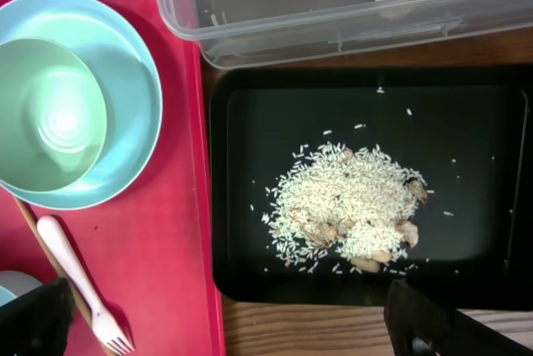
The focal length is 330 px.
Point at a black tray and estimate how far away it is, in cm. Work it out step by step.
Pixel: (478, 124)
Opposite edges: (380, 68), (380, 305)
Size in pixels = 305 - 68 = 237 px
Real size ≈ 19.6 cm
Depth = focal length * real size / size in pixels = 330 * 19.6 / 237 = 27.3 cm
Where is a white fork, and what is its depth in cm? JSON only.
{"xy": [105, 328], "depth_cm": 31.5}
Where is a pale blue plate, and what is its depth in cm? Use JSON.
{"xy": [72, 20], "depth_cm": 27.8}
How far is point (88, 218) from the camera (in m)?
0.310
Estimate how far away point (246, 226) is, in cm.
29.8
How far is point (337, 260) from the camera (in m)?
0.295
